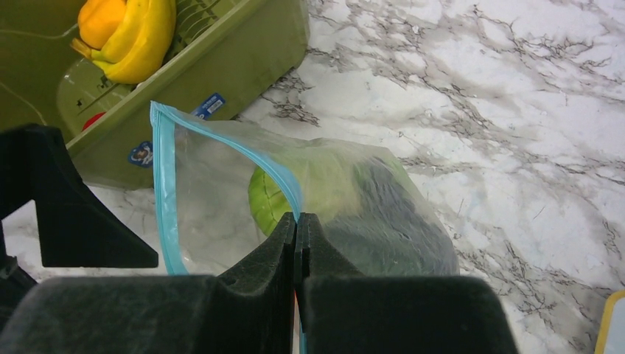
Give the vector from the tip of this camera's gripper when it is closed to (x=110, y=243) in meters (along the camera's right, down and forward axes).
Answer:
(-0.143, 0.029, 0.083)

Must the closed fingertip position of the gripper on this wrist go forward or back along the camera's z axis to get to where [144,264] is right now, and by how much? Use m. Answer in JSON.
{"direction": "forward", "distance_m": 0.094}

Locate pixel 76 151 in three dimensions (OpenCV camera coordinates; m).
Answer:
(-0.204, -0.024, 0.270)

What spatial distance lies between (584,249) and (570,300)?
5.7cm

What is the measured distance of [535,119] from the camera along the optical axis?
1.236 feet

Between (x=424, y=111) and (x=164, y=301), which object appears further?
(x=424, y=111)

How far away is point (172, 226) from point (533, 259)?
362 millimetres

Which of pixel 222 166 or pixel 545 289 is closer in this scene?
pixel 545 289

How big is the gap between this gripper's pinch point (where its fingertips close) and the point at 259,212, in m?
0.102

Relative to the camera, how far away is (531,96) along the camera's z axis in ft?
1.259

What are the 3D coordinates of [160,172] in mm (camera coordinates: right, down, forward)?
(-95, -4, 196)

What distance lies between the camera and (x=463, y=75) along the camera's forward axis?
1.320 ft

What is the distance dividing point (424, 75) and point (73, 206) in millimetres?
394

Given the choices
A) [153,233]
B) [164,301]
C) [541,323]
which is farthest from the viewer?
[153,233]

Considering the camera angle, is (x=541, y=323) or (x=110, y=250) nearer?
(x=110, y=250)

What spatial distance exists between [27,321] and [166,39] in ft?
1.539

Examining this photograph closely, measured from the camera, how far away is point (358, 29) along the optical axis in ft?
1.445

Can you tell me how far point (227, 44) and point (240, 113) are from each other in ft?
0.479

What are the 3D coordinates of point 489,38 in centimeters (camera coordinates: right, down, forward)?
(22.6, -18.1, 40.8)

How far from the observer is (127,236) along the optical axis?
0.768 ft

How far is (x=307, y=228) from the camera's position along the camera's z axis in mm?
119

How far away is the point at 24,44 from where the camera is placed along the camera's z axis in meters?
0.410

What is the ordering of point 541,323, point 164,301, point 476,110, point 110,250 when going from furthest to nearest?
1. point 476,110
2. point 541,323
3. point 110,250
4. point 164,301

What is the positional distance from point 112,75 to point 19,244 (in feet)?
0.905

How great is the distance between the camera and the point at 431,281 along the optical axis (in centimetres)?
3.4

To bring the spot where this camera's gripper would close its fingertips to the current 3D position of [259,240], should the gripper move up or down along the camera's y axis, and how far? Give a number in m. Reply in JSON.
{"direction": "down", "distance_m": 0.058}

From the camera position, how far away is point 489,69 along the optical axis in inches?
15.71
